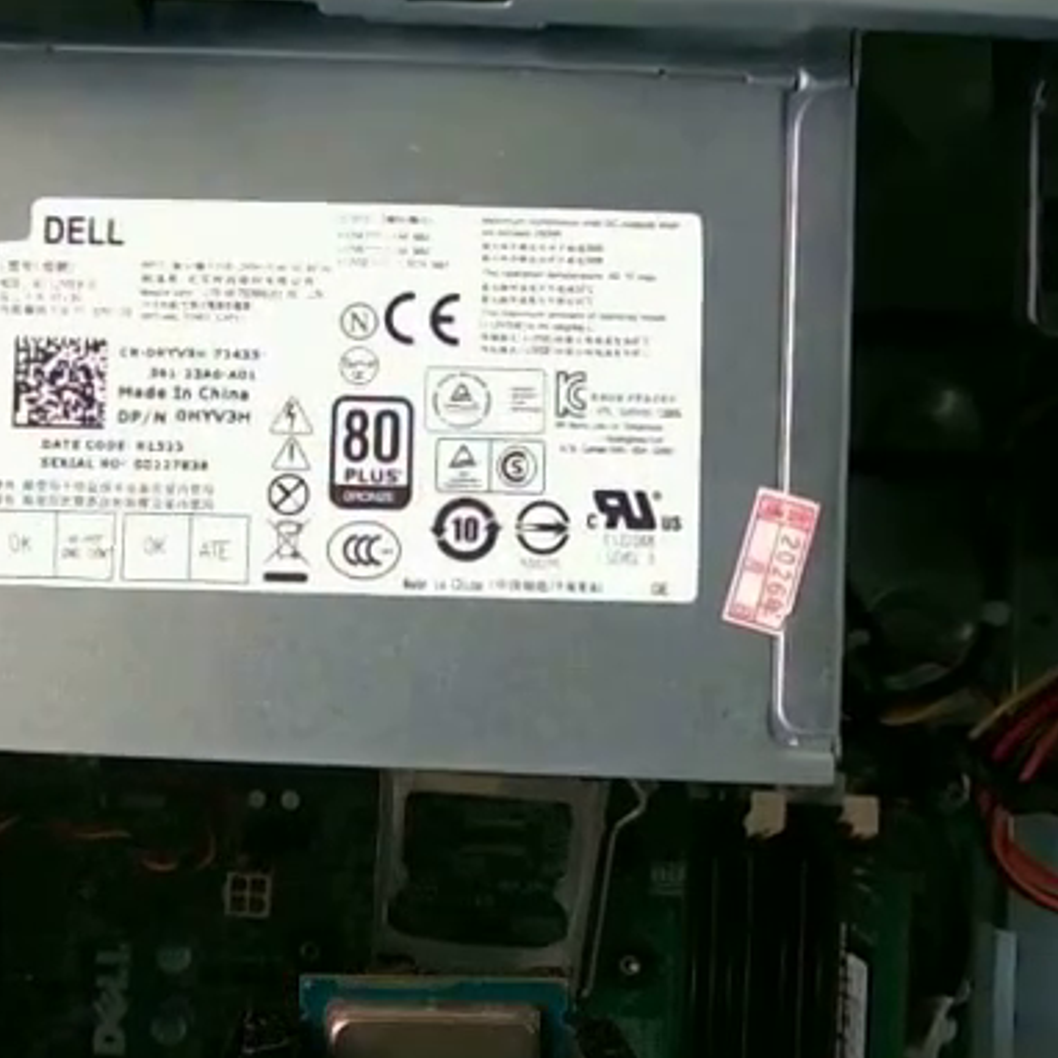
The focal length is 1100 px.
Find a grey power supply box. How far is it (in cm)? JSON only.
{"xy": [344, 278], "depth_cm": 11.8}
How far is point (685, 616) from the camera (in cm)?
11.7
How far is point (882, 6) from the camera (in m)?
0.11
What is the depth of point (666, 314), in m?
0.12
